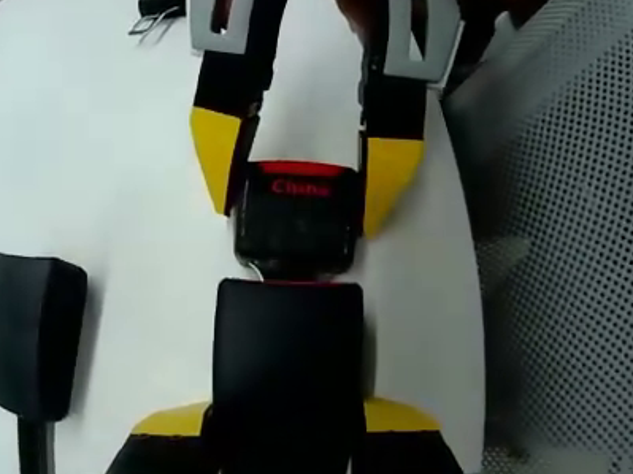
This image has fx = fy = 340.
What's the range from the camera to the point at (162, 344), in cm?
11.7
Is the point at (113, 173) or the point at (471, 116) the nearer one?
point at (113, 173)
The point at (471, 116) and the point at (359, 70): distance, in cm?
7.2
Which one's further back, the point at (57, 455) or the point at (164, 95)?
point at (164, 95)
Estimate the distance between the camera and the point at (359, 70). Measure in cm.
18.1
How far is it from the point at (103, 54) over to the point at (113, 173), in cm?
11.7
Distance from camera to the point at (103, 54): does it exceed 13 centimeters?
yes
